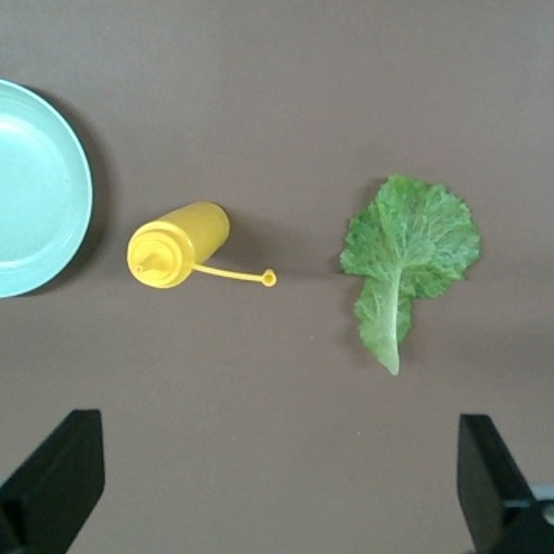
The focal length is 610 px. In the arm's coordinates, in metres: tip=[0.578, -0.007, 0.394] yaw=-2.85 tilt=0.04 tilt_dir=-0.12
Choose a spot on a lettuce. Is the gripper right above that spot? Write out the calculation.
Lettuce: pixel (404, 252)
Spot straight below the gripper: (325, 229)
Gap right in the image ≈ 0.070 m
Gap up in the image ≈ -0.019 m
Image right, in the arm's axes = (cos(yaw), sin(yaw)) = (cos(-2.85), sin(-2.85)) = (-0.958, -0.287)
Image up, in the arm's axes = (-sin(yaw), cos(yaw)) = (0.287, -0.958)
Move = gap right × image right + gap up × image up = 0.070 × (-0.958, -0.287) + (-0.019) × (0.287, -0.958) = (-0.073, -0.002) m
Goal = tip + move = (0.578, -0.007) + (-0.073, -0.002) = (0.505, -0.009) m
Length of the move = √((-0.073)² + (-0.002)²) = 0.073 m
Lined up (within 0.02 m)? 0.073 ≥ 0.02, so no
